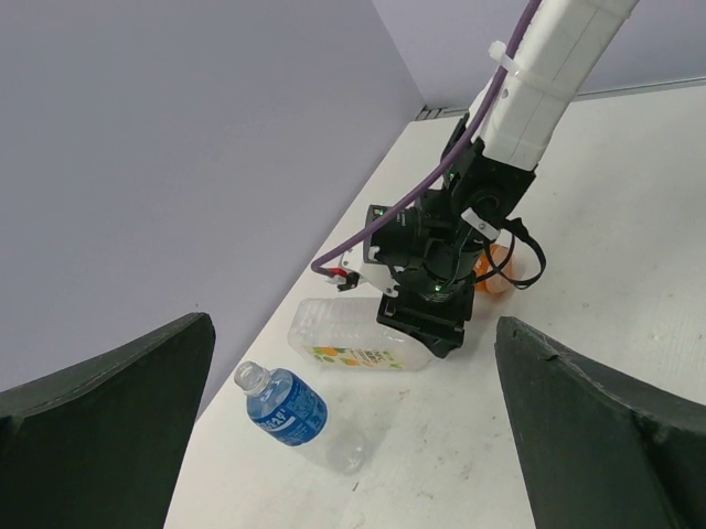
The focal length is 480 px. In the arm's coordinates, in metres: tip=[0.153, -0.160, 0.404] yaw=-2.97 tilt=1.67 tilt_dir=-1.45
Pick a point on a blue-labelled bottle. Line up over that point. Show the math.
Blue-labelled bottle: pixel (288, 412)
Spot straight below the gripper: below the picture
Gap right in the picture ≈ -0.231 m
Gap up in the picture ≈ 0.153 m
Picture right, in the arm's axes = (cos(yaw), sin(yaw)) = (cos(-2.97), sin(-2.97)) = (-0.985, -0.171)
Picture up, in the arm's axes = (-sin(yaw), cos(yaw)) = (0.171, -0.985)
Move = gap right * picture right + gap up * picture up = -0.231 * (-0.985, -0.171) + 0.153 * (0.171, -0.985) = (0.254, -0.111) m
New position = tip + move = (0.153, -0.160) + (0.254, -0.111) = (0.407, -0.271) m
Length of the move = sqrt(0.254^2 + (-0.111)^2) = 0.277 m
Lined up before the move (within 0.02 m)? 0.277 >= 0.02, so no
